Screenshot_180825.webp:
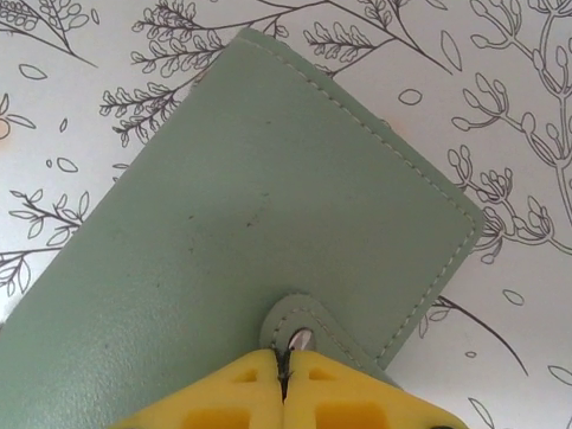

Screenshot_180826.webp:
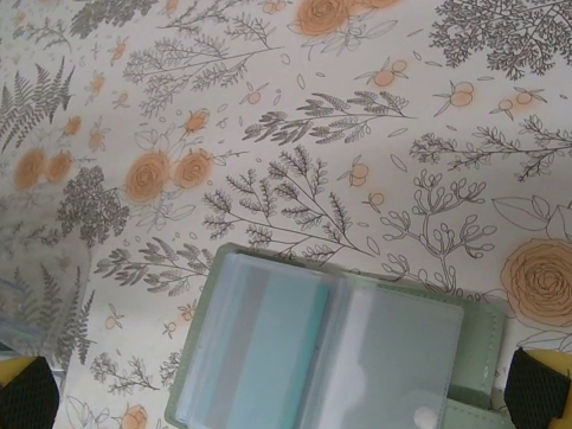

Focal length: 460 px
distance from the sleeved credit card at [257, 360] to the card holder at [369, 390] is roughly 2.3 inches
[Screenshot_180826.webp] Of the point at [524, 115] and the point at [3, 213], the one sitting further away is the point at [3, 213].
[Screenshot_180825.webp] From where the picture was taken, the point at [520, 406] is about 5.1 inches away.
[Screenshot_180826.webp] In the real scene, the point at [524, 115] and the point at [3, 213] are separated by 16.2 inches, point to point.
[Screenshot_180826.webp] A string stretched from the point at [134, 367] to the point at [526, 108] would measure 10.5 inches.
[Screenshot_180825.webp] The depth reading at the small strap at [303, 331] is 3.9 inches.
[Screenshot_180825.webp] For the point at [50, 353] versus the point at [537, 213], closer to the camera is the point at [50, 353].
